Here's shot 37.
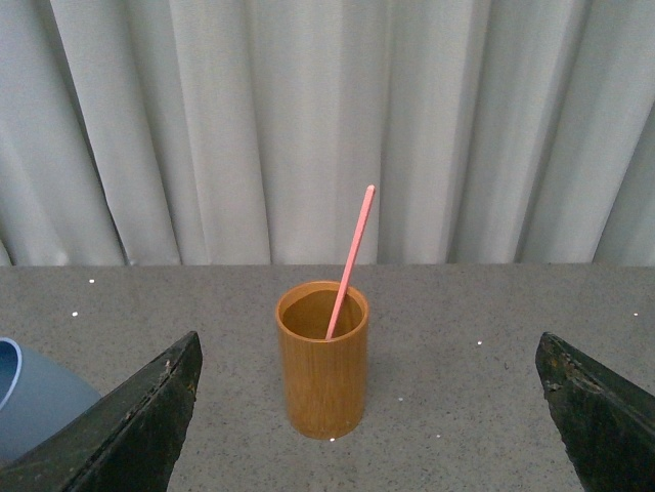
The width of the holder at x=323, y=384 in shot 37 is 7.4 cm.
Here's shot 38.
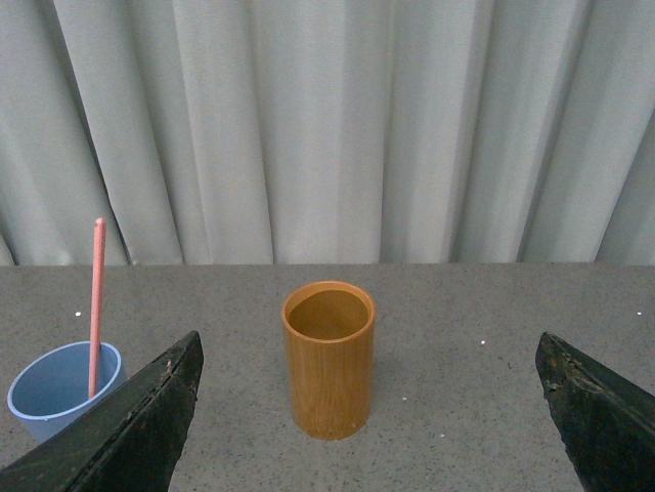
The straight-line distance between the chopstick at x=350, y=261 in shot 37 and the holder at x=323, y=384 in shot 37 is 10.9 cm.
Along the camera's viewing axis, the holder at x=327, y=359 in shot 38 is 32.8 cm out.
